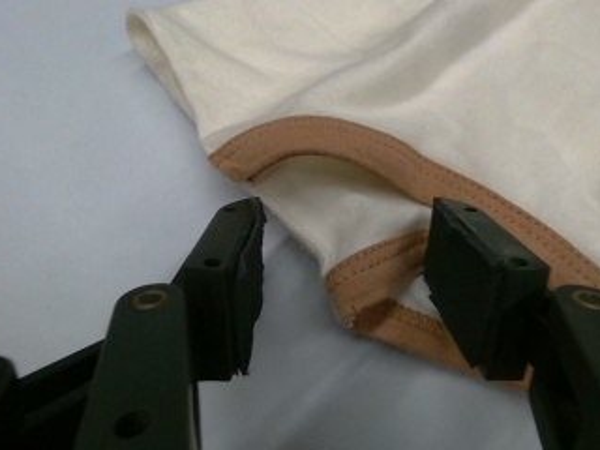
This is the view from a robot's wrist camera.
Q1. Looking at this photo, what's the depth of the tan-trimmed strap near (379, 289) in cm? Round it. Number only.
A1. 9

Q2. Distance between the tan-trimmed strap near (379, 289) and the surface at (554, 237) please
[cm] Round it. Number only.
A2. 5

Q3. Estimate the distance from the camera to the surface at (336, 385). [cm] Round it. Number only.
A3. 10

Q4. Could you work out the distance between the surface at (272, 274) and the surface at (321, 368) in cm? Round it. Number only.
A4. 3

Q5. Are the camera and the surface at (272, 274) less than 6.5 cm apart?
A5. no

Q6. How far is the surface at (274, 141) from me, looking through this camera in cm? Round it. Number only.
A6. 10

